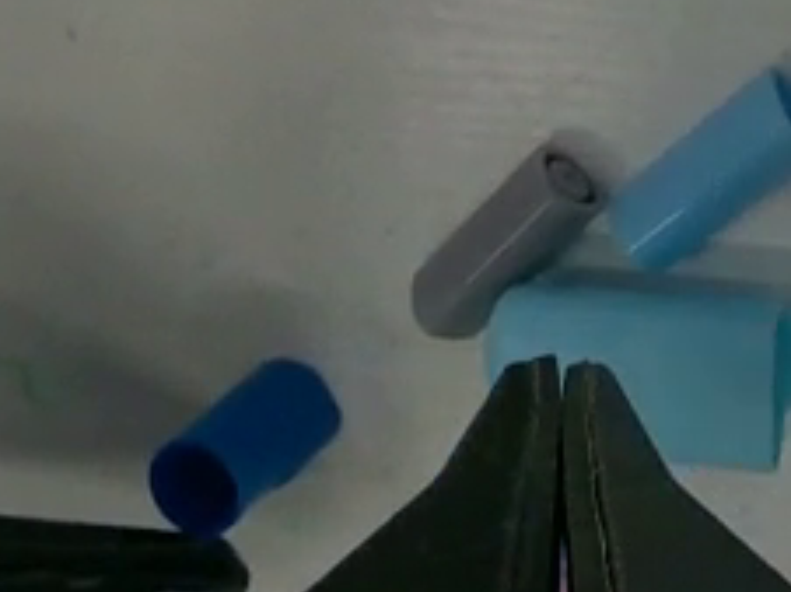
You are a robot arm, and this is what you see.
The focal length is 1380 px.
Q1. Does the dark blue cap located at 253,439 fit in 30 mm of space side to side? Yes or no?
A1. yes

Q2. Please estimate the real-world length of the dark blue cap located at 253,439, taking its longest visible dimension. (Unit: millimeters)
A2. Estimated 31 mm.

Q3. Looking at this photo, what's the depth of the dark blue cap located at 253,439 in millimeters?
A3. It's roughly 203 mm from the lens.

